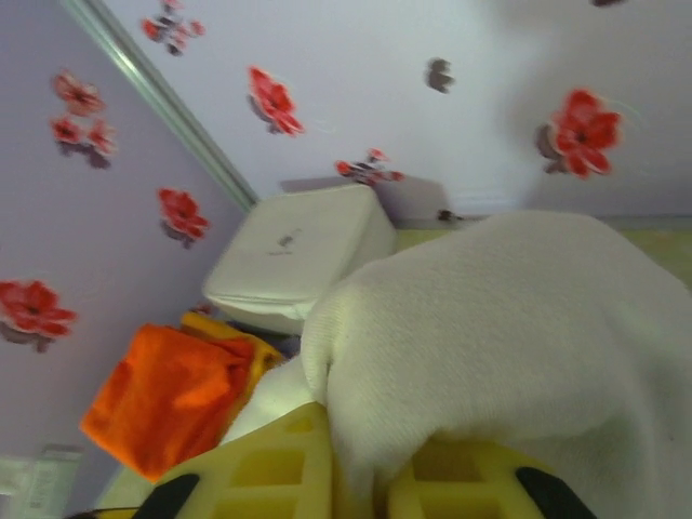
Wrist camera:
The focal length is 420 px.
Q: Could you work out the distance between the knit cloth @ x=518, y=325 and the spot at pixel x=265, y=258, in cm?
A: approximately 57.9cm
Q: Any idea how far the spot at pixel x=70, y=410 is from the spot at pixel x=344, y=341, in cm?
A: approximately 72.3cm
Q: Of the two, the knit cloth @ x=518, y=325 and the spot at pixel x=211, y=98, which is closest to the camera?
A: the knit cloth @ x=518, y=325
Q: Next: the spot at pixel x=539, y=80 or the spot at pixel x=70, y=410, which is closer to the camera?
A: the spot at pixel x=539, y=80
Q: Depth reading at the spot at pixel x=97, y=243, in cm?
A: approximately 65.4cm
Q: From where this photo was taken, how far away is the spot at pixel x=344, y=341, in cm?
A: approximately 8.1cm
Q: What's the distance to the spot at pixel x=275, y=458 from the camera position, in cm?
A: approximately 7.2cm
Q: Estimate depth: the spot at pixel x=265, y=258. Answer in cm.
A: approximately 63.7cm
